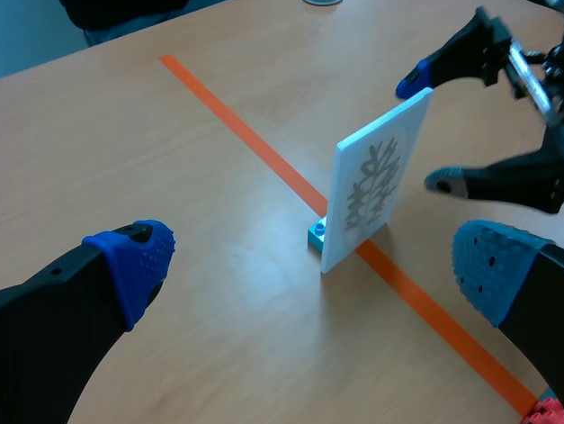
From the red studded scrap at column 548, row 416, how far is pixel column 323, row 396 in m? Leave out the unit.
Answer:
0.154
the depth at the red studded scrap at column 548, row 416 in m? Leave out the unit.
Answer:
0.237
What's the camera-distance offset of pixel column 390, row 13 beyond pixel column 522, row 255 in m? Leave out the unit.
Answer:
0.466
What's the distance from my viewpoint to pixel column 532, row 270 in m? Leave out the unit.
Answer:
0.078
